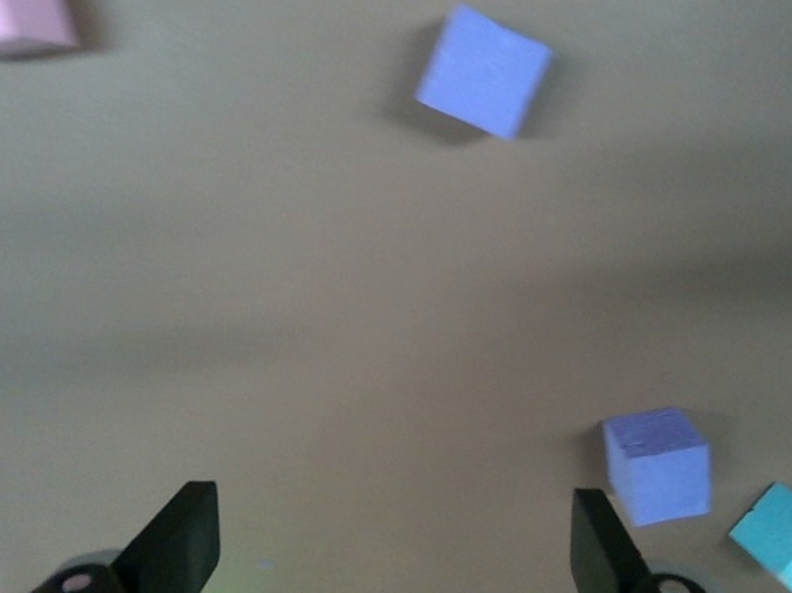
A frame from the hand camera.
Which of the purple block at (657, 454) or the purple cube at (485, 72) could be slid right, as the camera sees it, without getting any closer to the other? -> the purple block
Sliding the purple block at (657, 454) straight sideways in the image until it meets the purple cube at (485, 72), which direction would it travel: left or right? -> left
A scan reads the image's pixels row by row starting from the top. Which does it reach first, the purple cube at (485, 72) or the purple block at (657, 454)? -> the purple cube
